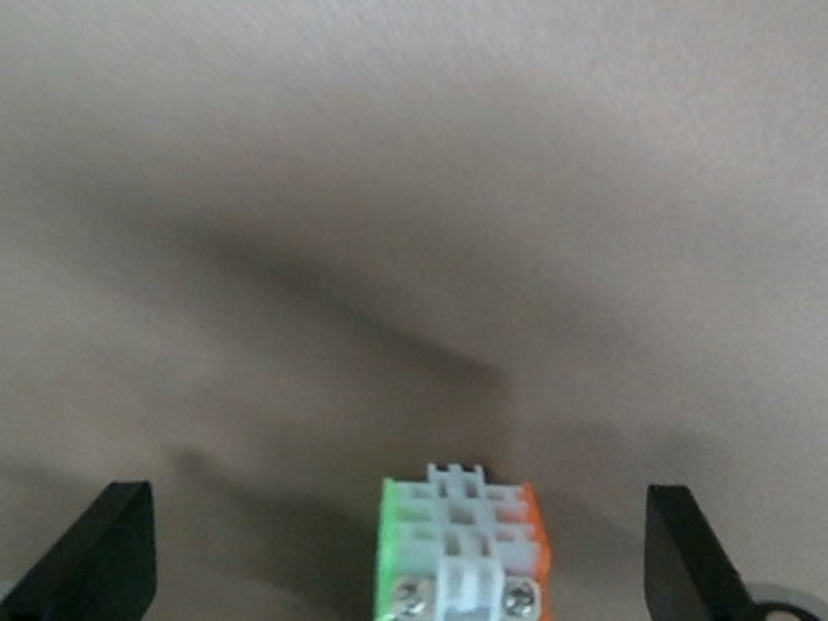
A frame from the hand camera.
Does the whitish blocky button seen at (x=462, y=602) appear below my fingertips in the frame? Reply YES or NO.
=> YES
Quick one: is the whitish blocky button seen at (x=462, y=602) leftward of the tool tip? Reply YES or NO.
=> NO
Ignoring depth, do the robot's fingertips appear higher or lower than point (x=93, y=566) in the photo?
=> higher
